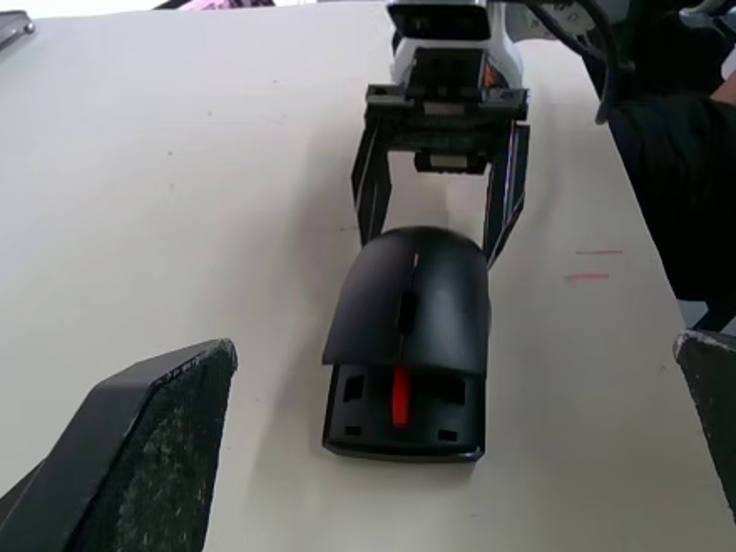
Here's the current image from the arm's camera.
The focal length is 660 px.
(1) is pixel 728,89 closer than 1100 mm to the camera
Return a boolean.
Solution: True
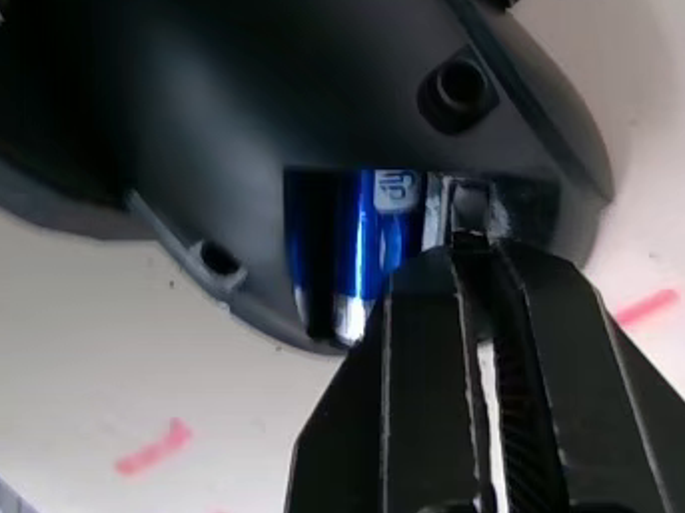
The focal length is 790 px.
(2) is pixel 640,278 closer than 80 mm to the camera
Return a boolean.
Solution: False
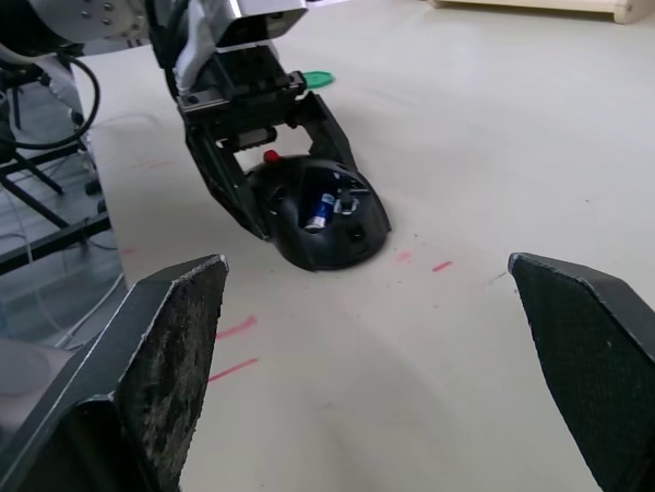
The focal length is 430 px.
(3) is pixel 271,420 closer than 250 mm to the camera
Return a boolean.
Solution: True
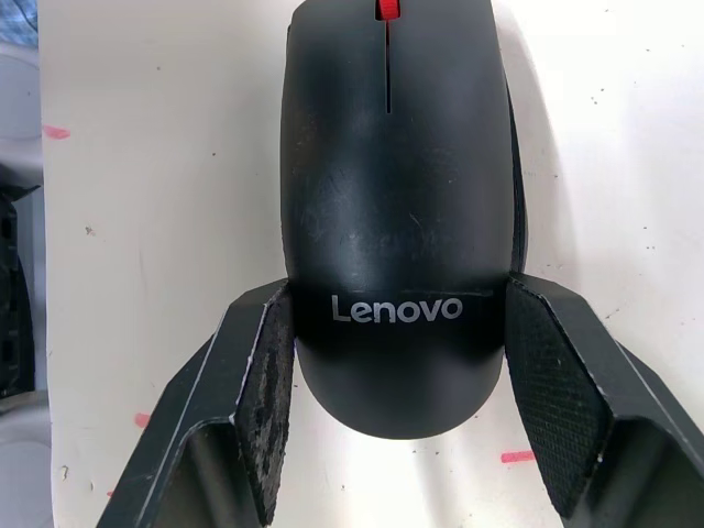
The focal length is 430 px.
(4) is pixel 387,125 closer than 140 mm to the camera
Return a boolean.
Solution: True
